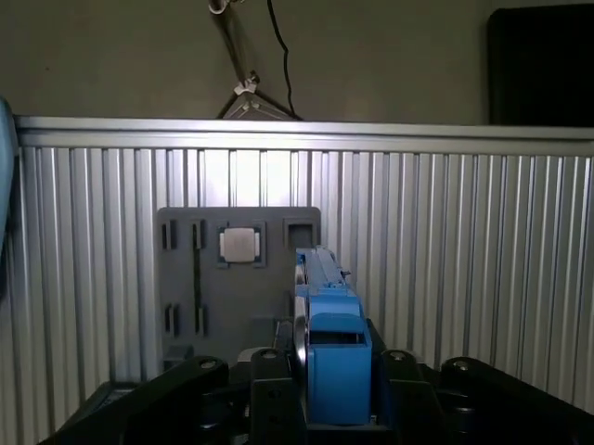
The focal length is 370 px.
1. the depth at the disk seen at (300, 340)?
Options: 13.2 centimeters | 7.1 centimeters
13.2 centimeters
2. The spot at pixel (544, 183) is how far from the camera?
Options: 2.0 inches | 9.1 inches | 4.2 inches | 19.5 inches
19.5 inches
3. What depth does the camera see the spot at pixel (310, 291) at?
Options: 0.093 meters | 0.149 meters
0.149 meters
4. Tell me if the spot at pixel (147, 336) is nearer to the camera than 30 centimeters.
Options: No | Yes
No
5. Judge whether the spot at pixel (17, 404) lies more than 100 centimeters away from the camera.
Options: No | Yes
No
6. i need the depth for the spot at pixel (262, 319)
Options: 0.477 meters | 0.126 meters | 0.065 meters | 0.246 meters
0.477 meters
